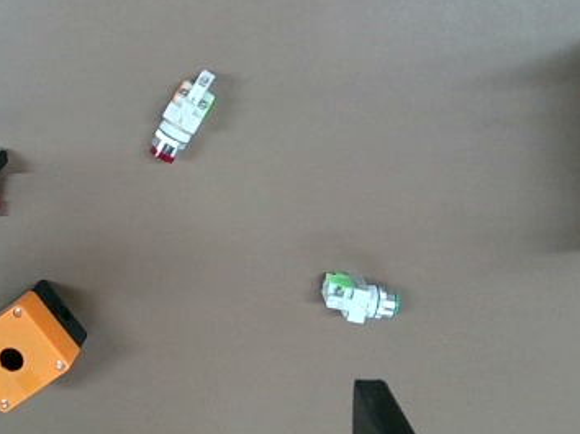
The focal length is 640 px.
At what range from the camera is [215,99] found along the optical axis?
54.2 cm

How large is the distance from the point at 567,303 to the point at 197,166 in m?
0.354

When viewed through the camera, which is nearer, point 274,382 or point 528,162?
point 528,162

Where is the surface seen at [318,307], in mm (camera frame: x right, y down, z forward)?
(24, 81, 598)

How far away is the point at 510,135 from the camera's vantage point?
1.861 feet

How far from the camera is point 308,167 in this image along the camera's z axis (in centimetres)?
56.3

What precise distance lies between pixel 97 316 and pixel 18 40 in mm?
262

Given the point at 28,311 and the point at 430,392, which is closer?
the point at 28,311

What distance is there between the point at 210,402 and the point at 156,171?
0.750 ft

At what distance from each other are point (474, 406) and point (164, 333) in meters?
0.297

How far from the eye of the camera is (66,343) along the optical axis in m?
0.542

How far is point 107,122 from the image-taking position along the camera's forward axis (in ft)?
1.773

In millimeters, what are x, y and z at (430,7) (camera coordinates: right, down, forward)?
(116, -176, 534)

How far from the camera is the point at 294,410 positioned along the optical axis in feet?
2.047

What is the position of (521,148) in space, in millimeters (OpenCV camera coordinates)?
(198, -61, 571)

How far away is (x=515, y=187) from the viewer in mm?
580

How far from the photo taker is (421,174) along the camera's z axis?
571 mm

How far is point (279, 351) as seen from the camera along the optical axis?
1.993 ft

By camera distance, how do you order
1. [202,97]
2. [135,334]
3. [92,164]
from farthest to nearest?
[135,334], [92,164], [202,97]

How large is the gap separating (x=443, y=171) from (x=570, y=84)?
127 mm

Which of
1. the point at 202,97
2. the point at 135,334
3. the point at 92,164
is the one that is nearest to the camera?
the point at 202,97

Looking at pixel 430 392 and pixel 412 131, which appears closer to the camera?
pixel 412 131

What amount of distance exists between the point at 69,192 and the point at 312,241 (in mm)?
223
